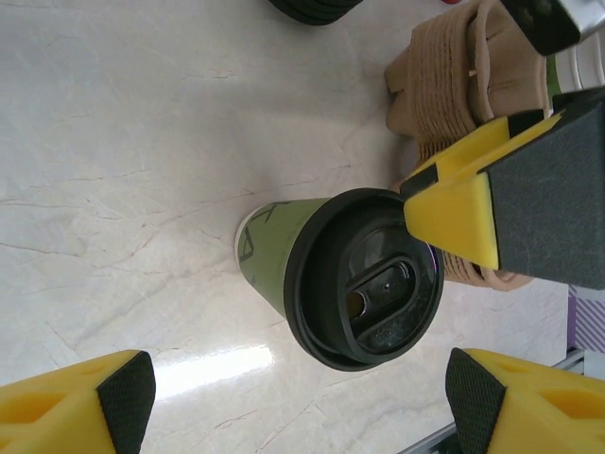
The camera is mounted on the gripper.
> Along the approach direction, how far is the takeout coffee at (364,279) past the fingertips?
2.7 inches.
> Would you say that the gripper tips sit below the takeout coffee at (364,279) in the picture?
Yes.
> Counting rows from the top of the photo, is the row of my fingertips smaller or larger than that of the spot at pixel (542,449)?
Smaller.
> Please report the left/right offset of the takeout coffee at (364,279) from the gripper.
Right 1.1 inches.
